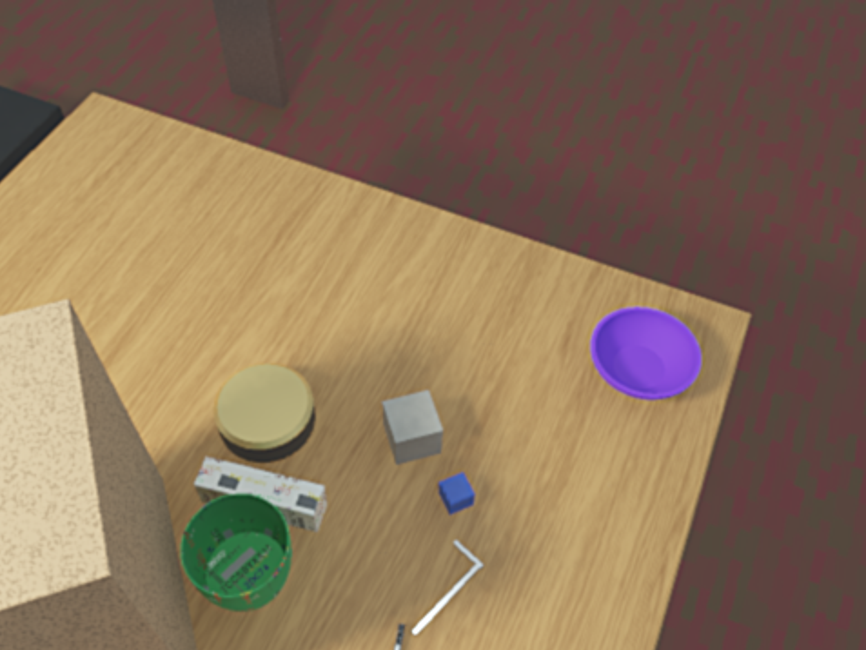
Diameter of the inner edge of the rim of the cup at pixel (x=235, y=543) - 7.8 cm
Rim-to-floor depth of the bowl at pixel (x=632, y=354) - 2.6 cm
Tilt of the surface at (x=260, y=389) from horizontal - 0 degrees
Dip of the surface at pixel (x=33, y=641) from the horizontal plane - 90 degrees
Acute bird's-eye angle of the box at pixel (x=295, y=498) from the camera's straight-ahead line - 78 degrees
